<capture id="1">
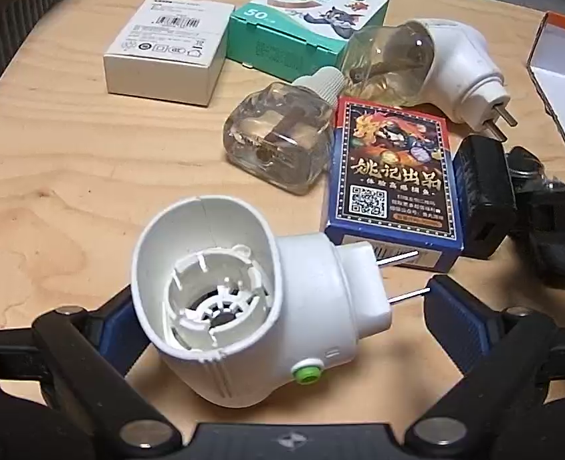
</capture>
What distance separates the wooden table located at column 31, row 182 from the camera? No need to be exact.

8 inches.

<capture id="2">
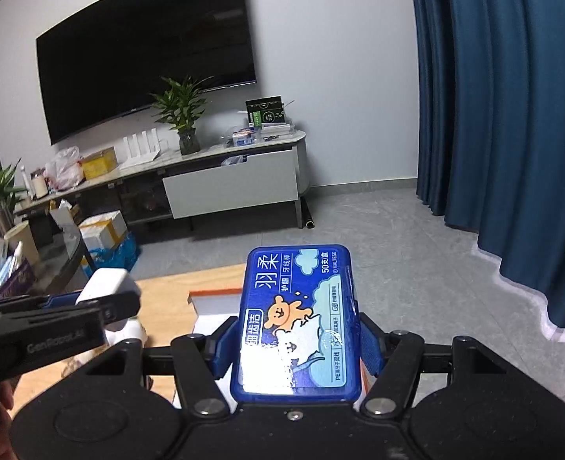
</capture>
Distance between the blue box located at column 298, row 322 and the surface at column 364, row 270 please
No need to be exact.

41 inches.

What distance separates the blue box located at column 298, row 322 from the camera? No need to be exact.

5 inches.

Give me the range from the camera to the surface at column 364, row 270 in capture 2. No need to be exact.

43 inches.

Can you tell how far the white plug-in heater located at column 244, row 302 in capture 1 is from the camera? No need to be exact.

5 inches.

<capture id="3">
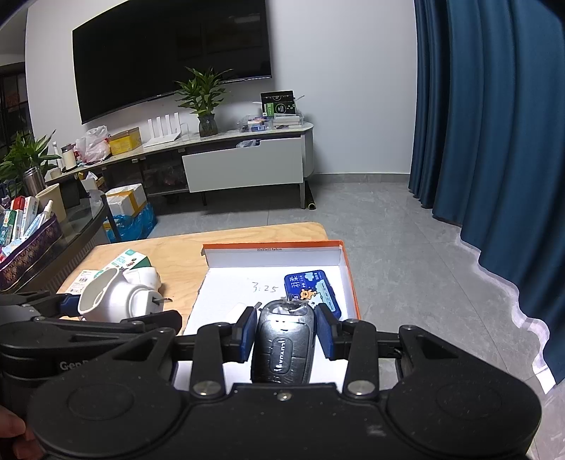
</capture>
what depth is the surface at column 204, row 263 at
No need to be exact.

18 inches.

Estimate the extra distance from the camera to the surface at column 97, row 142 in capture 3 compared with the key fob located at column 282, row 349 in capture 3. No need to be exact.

44 inches.

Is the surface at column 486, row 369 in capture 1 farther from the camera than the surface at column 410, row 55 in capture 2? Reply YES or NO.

NO.

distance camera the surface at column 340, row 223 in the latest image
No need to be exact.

51 inches.

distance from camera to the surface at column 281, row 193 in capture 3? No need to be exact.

64 inches.

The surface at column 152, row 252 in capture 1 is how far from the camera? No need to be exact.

5 inches.

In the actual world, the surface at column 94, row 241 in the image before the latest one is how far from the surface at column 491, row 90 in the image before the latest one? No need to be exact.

72 inches.

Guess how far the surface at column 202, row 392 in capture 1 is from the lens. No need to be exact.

5 inches.

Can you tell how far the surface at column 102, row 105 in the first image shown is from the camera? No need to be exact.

10 inches.

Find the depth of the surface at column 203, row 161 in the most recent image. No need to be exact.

47 inches.

